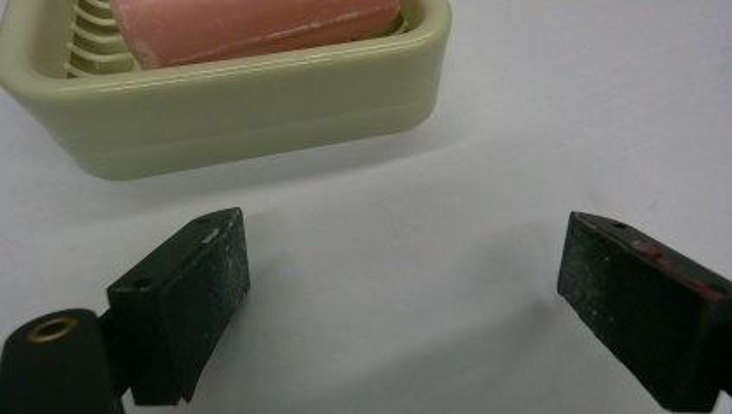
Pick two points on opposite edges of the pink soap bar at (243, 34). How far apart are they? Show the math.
Real span: about 6.5 cm
Endpoints: (123, 34), (368, 34)
Span in pixels = 368 - 123 = 245 px
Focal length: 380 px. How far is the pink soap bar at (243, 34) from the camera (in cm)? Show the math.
Distance = focal length * real span / span in pixels = 380 * 6.5 / 245 = 10.1 cm
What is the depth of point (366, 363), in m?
0.094
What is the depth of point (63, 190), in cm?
11.2
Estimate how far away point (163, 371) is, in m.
0.062
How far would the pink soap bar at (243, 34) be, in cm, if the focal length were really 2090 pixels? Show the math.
Distance = focal length * real span / span in pixels = 2090 * 6.5 / 245 = 55.4 cm
